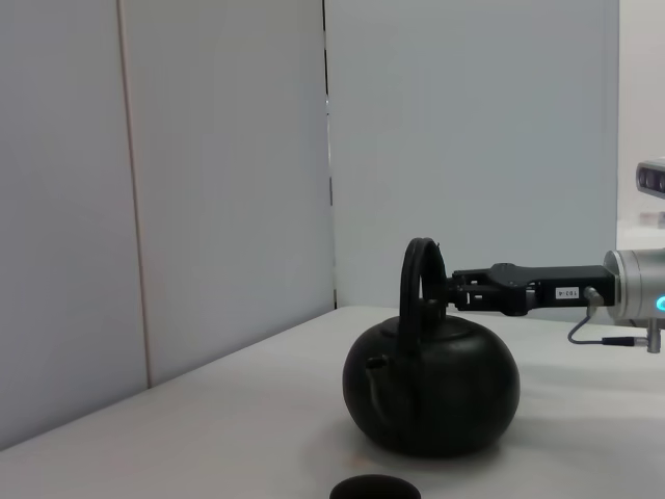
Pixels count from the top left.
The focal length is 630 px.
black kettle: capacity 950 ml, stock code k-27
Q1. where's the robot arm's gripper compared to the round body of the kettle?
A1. just above it, by the lid

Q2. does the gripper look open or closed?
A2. mostly closed, at the kettle's lid

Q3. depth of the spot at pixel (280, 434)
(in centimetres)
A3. 51.7

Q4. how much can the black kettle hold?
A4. the black kettle can hold 950 ml.

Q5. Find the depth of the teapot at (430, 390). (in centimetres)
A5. 43.0

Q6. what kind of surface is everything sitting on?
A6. it's a plain white tabletop with pale panels around it.

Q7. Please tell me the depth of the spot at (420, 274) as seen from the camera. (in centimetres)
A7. 49.5

